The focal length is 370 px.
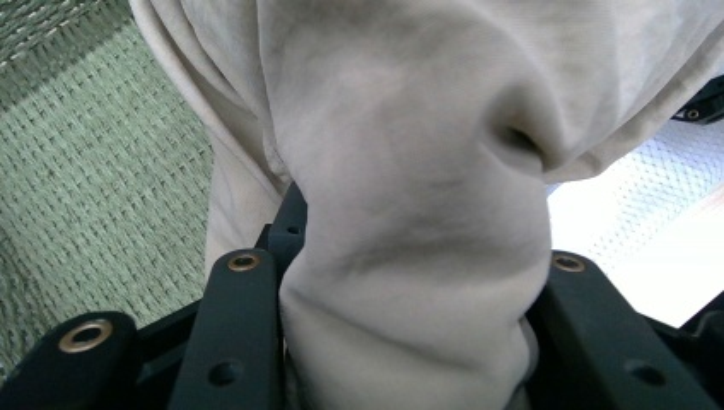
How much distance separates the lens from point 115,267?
0.304 metres

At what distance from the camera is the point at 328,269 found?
6.5 centimetres

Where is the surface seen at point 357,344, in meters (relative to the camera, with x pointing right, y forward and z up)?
(-0.001, 0.064, -0.024)

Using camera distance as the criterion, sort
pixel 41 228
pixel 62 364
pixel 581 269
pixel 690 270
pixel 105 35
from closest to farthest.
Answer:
pixel 62 364 < pixel 581 269 < pixel 690 270 < pixel 41 228 < pixel 105 35

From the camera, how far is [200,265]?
0.299m

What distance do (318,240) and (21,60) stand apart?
0.441 meters

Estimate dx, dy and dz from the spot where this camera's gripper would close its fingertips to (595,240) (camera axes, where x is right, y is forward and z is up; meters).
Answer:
(0.172, 0.176, -0.025)

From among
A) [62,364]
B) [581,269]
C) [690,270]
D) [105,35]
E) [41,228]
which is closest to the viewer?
[62,364]

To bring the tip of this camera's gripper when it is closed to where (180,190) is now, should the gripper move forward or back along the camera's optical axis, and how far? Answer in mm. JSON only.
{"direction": "forward", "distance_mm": 201}

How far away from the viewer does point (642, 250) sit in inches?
11.19

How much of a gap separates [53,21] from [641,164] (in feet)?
1.727

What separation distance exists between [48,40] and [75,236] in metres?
0.192

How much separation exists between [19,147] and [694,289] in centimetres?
57.1

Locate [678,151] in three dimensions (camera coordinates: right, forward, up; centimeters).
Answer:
(25.4, 29.5, 4.4)

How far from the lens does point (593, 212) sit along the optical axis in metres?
0.291

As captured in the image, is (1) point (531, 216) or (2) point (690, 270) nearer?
(1) point (531, 216)

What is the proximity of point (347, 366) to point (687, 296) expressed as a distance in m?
0.329

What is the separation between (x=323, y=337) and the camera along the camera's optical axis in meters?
0.066

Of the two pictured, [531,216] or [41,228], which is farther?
[41,228]

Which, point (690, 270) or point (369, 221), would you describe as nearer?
point (369, 221)

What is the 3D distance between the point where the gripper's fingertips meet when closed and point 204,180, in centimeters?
24.8

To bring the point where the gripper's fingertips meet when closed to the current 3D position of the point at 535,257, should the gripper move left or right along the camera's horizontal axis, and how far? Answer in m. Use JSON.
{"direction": "right", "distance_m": 0.020}

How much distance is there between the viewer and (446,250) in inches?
2.39

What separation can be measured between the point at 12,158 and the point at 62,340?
0.383 m

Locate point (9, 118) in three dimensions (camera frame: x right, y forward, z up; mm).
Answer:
(-321, 335, 79)

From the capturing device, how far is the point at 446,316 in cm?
6.1

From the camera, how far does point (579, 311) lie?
6.3cm
